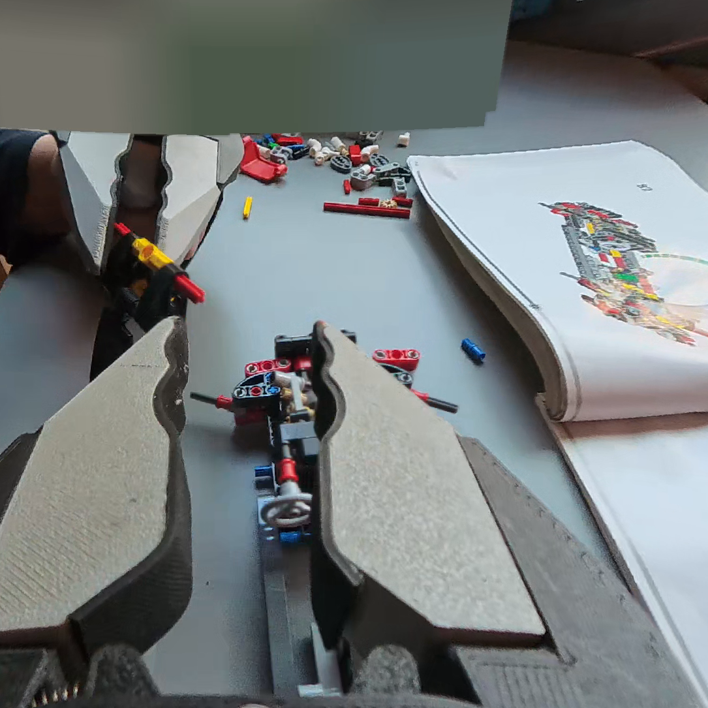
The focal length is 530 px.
Question: Find the depth of the long black-and-grey brick chassis at pixel (x=286, y=436). Answer in centimetres.
Answer: Roughly 20.2 cm.

Question: Find the depth of the point at (x=626, y=340). Answer in centimetres.
Answer: Roughly 28.7 cm.

Question: Find the depth of the point at (x=340, y=430). Answer in centimetres.
Answer: Roughly 9.6 cm.

Question: Find the depth of the point at (x=53, y=402). Answer in centimetres.
Answer: Roughly 25.8 cm.

Question: Find the depth of the point at (x=562, y=434). Answer in centimetres.
Answer: Roughly 27.6 cm.

Question: Find the depth of the point at (x=568, y=607). Answer in centimetres.
Answer: Roughly 7.1 cm.

